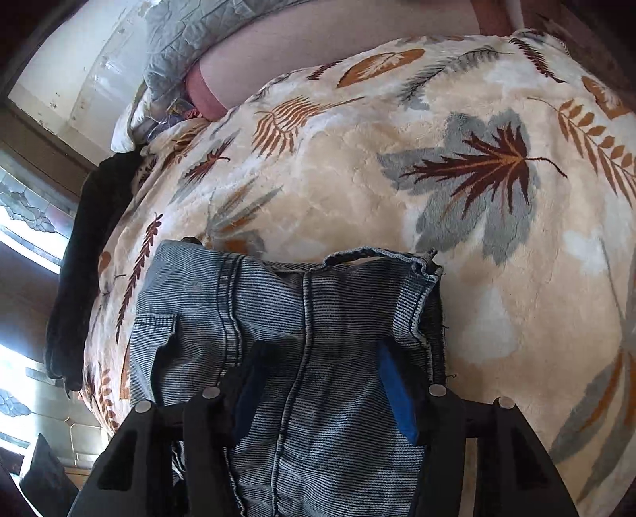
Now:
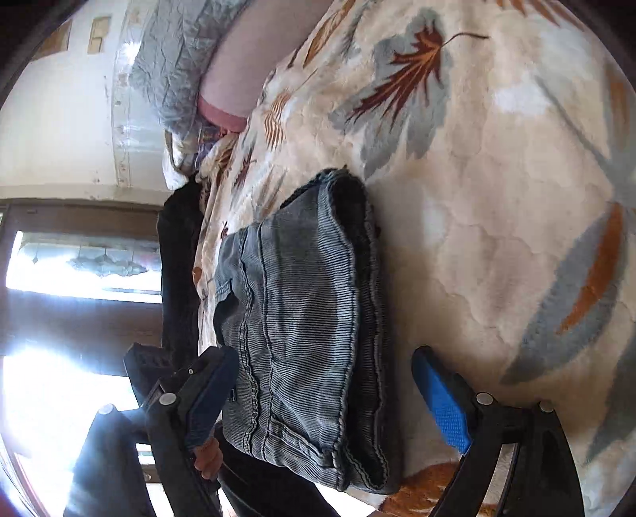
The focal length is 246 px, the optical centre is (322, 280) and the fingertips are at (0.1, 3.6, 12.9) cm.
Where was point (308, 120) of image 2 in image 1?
[349, 149]
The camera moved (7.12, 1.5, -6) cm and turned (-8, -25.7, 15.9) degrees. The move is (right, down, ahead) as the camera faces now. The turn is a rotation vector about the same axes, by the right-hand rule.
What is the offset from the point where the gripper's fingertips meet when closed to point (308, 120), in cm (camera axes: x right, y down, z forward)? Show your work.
Same point in image 1: (349, 149)
Lens distortion: large, but it mostly cancels out here
Without the rotation = (349, 149) rotated by (8, 25.7, -15.9) degrees = (428, 58)
Disparity in x = 428 - 308 = 120 px
Pixels from centre = 428 - 322 = 106 px
Depth = (focal length * move right - pixels from centre * move ahead) / disparity = (246 * 7.12 - 106 * (-6)) / 120 = (1751.52 - (-636)) / 120 = 2387.52 / 120 = 19.9 cm
Right of the camera ≈ -1.3 cm
Down from the camera ≈ -15.4 cm
From the fingertips = (right, down, depth) - fingertips = (-1.3, -15.4, 19.9) - (0.1, 3.6, 12.9) = (-1.4, -19.0, 7.0) cm
Is that point where the fingertips would close? no
